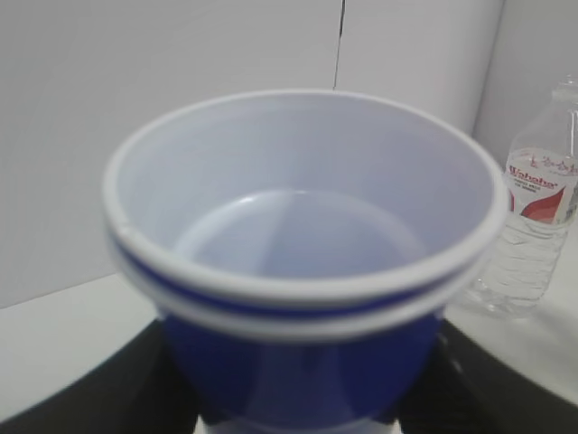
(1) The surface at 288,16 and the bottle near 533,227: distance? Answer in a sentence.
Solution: The straight-line distance between the surface at 288,16 and the bottle near 533,227 is 31.4 cm.
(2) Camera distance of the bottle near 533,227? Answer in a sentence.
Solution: The distance between the camera and the bottle near 533,227 comes out to 37.4 cm.
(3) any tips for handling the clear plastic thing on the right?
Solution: Grip gently, it can crush
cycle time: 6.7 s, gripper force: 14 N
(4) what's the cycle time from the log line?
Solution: 6.7 s
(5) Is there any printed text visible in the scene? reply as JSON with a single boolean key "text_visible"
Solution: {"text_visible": true}
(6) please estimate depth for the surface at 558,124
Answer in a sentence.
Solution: From where the picture was taken, the surface at 558,124 is about 34.3 cm away.
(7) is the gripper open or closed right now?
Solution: Partly open, around the cup
